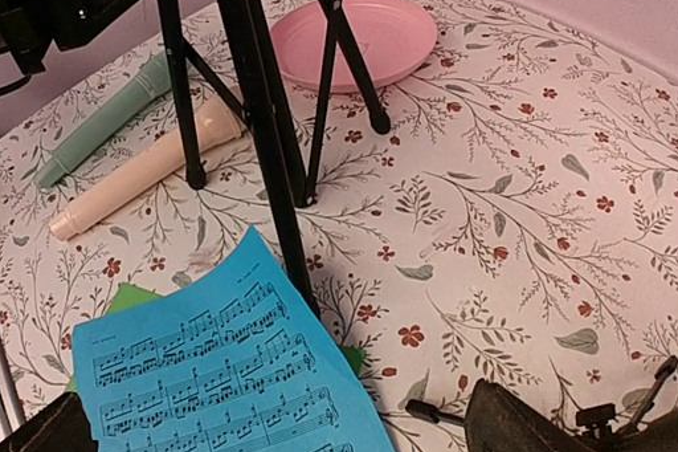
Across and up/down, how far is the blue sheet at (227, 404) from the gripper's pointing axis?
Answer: Left: 1 in / down: 6 in.
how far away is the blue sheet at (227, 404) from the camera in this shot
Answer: 11 in.
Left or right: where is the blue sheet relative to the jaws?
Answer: Left.
